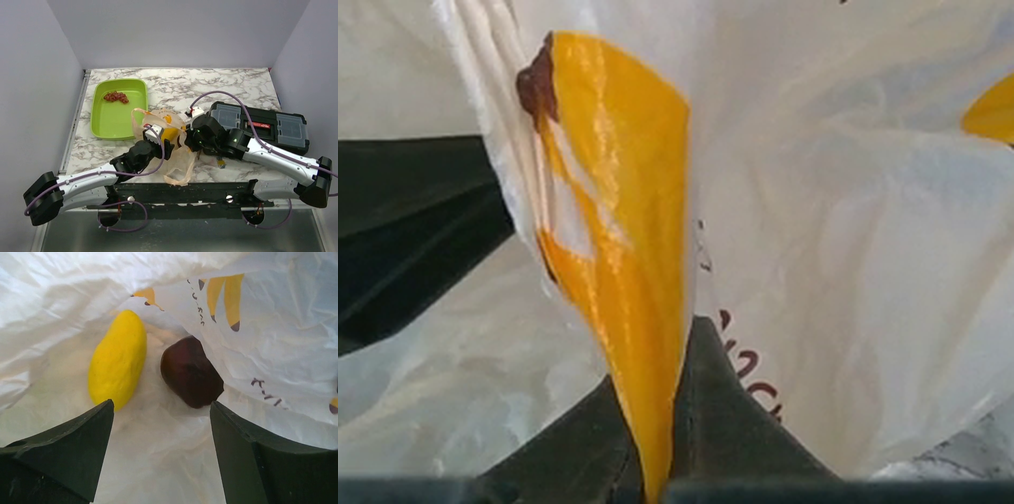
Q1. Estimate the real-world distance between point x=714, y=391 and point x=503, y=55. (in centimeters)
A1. 5 cm

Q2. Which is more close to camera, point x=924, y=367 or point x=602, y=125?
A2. point x=602, y=125

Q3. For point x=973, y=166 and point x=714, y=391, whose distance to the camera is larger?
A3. point x=973, y=166

